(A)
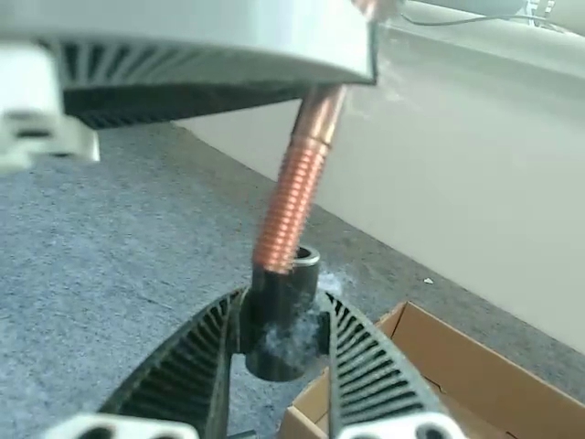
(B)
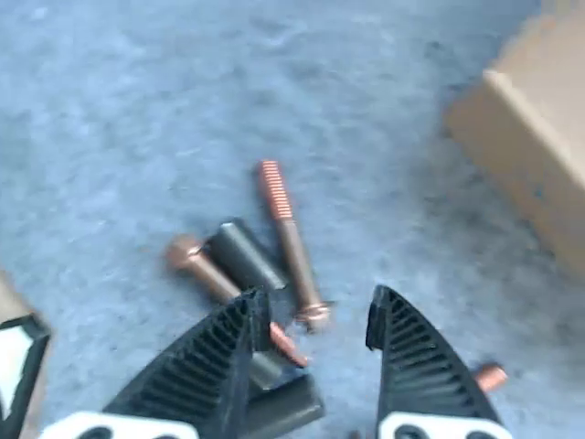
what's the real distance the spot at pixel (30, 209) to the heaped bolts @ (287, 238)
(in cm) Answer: Somewhere around 11.2 centimetres.
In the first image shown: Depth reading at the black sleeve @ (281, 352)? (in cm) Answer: The depth is 10.8 centimetres.
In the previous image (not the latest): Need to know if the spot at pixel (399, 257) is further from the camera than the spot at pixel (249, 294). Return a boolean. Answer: True
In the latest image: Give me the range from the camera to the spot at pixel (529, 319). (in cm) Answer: Roughly 17.5 centimetres from the viewpoint.
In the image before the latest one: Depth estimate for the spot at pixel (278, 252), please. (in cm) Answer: Roughly 9.4 centimetres.
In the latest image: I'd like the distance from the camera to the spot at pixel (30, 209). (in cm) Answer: I'd estimate 17.8 centimetres.
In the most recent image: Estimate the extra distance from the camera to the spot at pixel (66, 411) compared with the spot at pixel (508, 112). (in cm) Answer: Something like 4.4 centimetres.
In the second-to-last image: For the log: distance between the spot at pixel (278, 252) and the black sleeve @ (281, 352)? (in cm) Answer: It comes to 3.0 centimetres.
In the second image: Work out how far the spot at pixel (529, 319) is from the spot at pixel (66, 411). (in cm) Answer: I'd say 19.9 centimetres.
